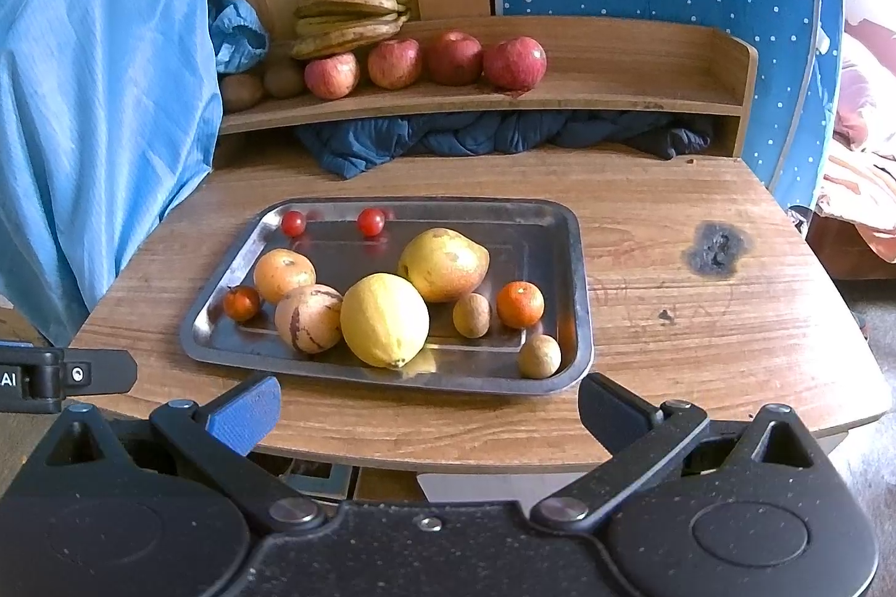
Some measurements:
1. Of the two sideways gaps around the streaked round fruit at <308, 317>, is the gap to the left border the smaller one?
Yes
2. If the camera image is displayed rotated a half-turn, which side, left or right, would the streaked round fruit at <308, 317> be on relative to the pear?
Right
